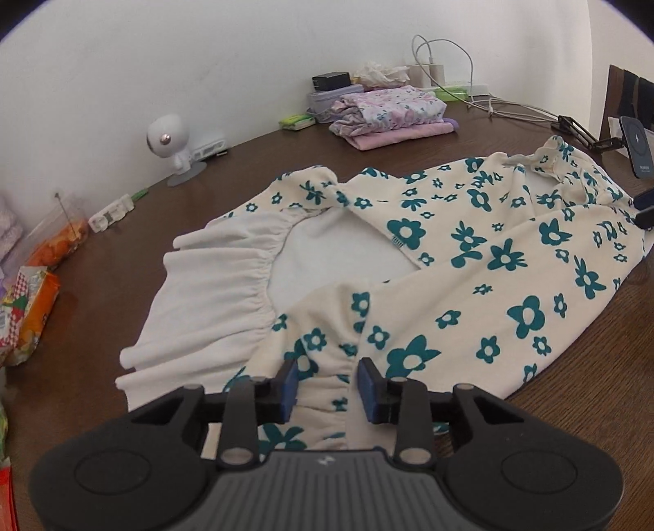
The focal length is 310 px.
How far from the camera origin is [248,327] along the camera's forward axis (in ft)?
0.668

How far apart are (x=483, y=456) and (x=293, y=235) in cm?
23.4

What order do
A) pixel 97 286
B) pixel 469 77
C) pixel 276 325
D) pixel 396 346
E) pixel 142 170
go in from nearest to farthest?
pixel 396 346 < pixel 276 325 < pixel 97 286 < pixel 142 170 < pixel 469 77

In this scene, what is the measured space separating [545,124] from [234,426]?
65.8cm

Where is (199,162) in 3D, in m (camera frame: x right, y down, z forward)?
(-0.250, -0.259, 0.514)

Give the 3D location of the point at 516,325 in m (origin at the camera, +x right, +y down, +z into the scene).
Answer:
(0.111, 0.017, 0.153)

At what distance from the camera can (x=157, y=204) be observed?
443 millimetres

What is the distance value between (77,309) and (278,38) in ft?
1.941

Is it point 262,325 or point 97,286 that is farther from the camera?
point 97,286

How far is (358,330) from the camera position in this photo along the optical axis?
6.74 inches

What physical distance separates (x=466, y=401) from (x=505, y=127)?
51.7 cm

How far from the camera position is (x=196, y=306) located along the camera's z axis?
0.765 feet

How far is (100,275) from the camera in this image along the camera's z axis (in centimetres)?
33.4

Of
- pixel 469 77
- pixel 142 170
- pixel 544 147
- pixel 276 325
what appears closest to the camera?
pixel 276 325

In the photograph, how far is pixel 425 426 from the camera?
0.236 ft

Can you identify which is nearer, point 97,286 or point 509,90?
point 97,286

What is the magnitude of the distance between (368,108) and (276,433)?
1.286ft

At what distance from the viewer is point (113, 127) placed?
0.432 metres

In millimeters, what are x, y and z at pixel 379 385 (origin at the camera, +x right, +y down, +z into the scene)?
(20, 35, 113)

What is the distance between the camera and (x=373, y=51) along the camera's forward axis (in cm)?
50.0

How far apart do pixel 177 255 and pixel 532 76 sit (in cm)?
106.7

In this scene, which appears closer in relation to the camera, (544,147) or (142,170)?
(544,147)

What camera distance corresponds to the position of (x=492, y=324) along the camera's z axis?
158 millimetres
